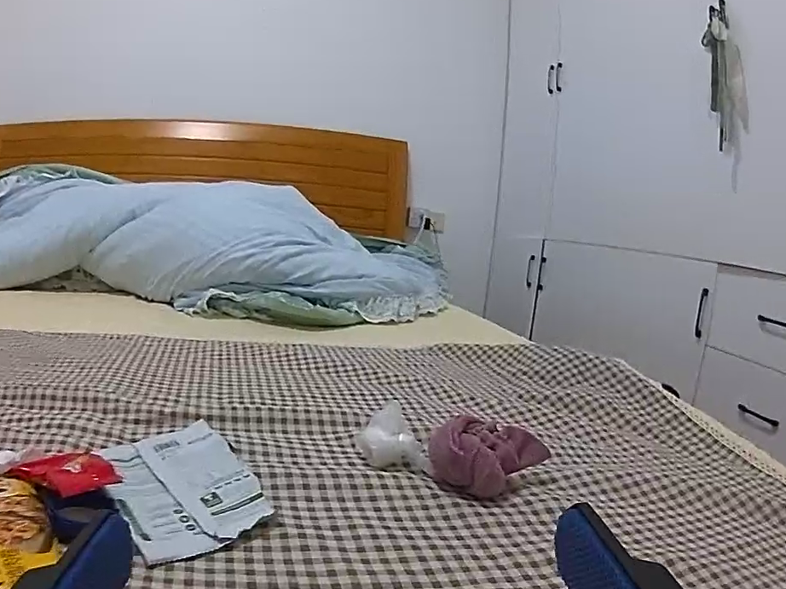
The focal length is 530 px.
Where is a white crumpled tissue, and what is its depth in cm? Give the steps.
Pixel: (388, 441)
Edges: (366, 461), (414, 435)
Apparent span = sqrt((414 - 366)^2 + (461 - 435)^2) = 55 px
Actual span: about 4.9 cm
Distance from the camera = focal length * actual span / apparent span = 530 * 4.9 / 55 = 47.2 cm
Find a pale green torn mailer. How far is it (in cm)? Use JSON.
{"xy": [187, 492], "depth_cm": 38.2}
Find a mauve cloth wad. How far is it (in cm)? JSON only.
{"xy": [477, 453], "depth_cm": 41.4}
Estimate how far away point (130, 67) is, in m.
1.76
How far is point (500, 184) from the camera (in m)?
2.14
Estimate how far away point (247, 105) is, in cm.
189.2
